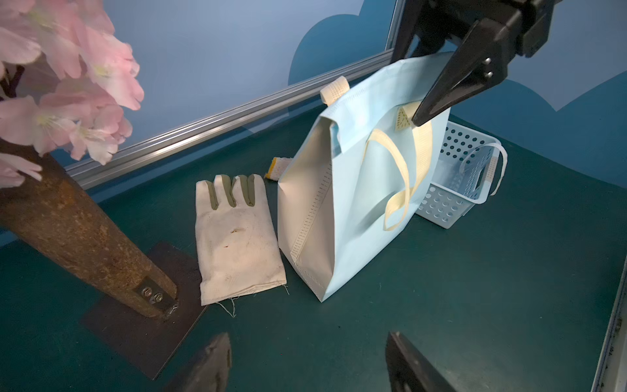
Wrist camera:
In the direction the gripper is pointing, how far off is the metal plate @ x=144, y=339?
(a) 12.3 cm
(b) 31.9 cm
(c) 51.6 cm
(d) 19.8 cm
a
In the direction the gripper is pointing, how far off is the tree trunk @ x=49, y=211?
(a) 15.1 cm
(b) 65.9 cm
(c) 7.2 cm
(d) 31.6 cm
c
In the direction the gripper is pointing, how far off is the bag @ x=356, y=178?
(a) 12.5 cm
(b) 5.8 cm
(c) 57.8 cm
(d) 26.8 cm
a
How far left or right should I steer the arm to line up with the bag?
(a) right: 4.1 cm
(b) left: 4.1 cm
a
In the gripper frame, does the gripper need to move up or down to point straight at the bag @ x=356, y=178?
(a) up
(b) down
a
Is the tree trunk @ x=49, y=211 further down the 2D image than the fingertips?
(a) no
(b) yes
a
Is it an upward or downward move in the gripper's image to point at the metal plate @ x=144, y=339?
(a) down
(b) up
a
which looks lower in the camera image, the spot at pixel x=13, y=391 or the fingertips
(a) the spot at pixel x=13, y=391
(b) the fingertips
a
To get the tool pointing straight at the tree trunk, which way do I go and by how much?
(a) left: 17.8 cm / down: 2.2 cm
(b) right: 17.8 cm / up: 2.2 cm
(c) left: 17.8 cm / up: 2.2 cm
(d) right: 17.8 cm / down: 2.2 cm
c
